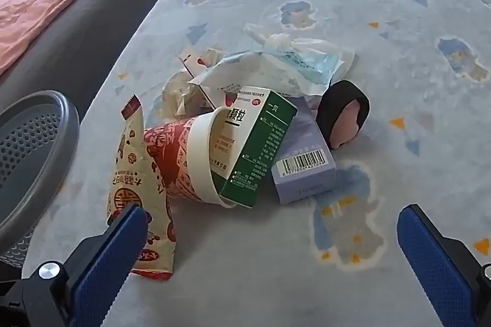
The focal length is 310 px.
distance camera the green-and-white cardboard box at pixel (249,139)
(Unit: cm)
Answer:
20.1 centimeters, roughly.
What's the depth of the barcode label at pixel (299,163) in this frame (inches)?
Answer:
It's about 8.5 inches away.
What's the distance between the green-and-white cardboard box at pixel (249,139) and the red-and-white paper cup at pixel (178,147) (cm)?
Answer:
Just about 4.7 centimeters.
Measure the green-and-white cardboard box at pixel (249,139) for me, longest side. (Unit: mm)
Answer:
It's about 76 millimeters long.
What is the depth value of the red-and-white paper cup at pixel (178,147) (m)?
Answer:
The depth is 0.200 meters.
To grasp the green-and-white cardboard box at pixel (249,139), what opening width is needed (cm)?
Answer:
I'd put it at 4.3 centimeters.
